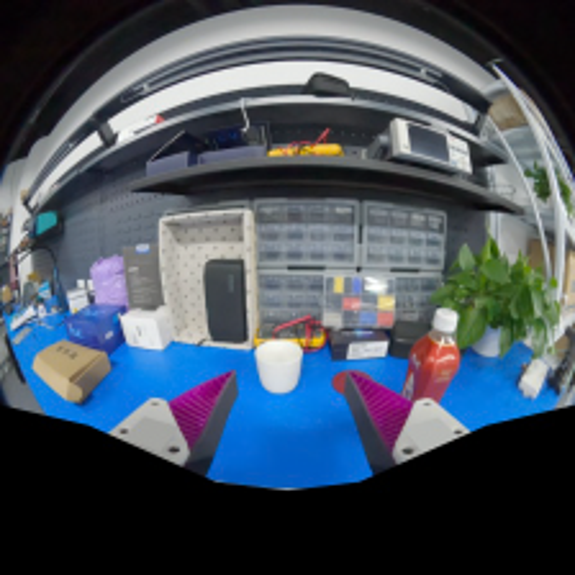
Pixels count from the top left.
How far back from the lens is point (229, 232)? Use a full sentence.
The range from the camera to point (229, 232) is 57.1cm.

Next, the distance between point (293, 186) and the bottle located at (435, 358). Tell me briefly.
Straight-line distance, point (293, 186) to the bottle located at (435, 358): 65.2cm.

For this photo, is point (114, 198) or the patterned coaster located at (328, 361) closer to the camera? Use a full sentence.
I can't answer that: there isn't a patterned coaster in the photo.

The cup located at (278, 365) is how far from the camera? Use a full sentence.
Measured from the camera, the cup located at (278, 365) is 36.4cm away.

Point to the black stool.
The camera can't see the black stool from here.

depth of point (165, 242) relative to the blue table located at (283, 437), how much more
Use a full sentence.
Relative to the blue table located at (283, 437), point (165, 242) is further back by 23.3cm.

Which one's further back, point (347, 442) or point (265, 193)? Use a full sentence.
Of point (347, 442) and point (265, 193), the more distant from the viewpoint is point (265, 193).

